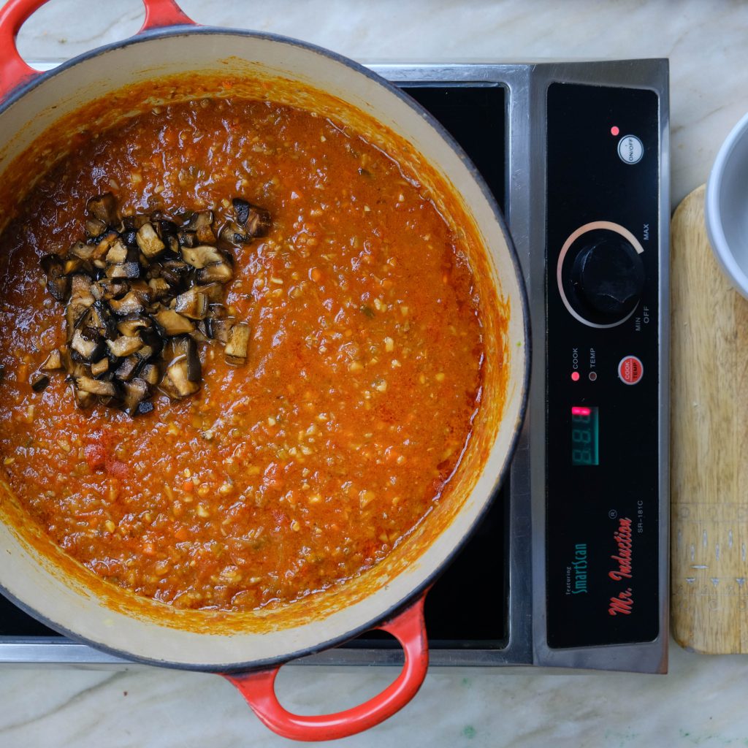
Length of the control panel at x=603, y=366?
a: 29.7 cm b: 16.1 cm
a: 29.7 cm
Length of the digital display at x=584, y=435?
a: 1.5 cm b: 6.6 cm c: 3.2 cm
c: 3.2 cm
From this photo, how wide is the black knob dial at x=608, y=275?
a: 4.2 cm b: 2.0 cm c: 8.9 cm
a: 4.2 cm
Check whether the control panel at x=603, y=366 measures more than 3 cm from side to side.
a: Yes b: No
a: Yes
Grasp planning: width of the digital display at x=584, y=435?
1.4 cm
